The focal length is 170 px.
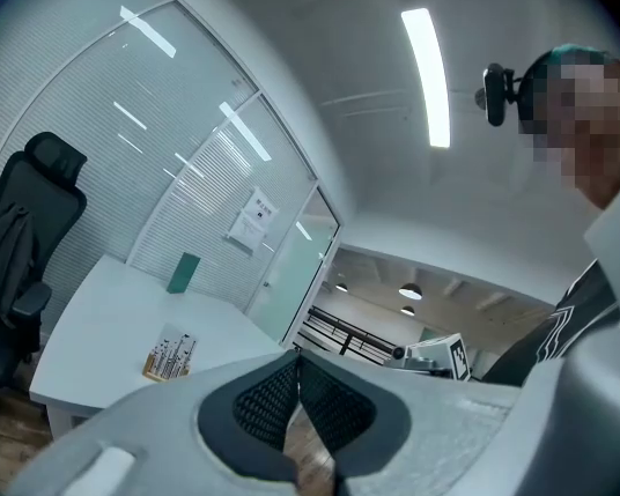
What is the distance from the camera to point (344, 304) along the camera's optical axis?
5751mm

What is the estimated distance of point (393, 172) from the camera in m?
2.703

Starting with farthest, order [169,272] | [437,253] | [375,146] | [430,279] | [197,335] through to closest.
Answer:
1. [430,279]
2. [375,146]
3. [437,253]
4. [169,272]
5. [197,335]

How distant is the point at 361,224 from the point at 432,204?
1.124 meters

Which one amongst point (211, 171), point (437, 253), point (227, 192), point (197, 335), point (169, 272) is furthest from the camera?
point (437, 253)

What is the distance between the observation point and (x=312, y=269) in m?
2.351

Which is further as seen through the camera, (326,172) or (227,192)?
(326,172)

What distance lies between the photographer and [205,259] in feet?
3.869

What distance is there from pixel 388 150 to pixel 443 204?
1144 mm

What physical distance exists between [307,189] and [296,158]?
34.6 cm

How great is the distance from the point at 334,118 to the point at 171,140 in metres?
1.937

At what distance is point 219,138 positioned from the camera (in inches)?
42.60

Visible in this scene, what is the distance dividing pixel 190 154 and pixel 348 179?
2.098 meters

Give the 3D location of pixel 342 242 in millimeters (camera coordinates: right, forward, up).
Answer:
(498, 2626, 91)

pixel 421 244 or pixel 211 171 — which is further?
pixel 421 244

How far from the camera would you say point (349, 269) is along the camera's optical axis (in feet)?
18.701

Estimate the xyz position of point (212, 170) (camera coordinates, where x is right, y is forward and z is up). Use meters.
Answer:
(-0.686, 1.104, 0.566)

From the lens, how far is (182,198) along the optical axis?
981 mm

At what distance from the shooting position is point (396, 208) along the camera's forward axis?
2548mm

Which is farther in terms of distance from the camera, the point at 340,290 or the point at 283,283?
the point at 340,290

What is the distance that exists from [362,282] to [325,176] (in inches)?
173.27

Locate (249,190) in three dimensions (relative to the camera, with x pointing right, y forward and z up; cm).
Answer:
(-49.5, 137.2, 48.4)

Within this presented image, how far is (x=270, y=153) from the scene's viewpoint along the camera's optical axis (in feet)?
4.760
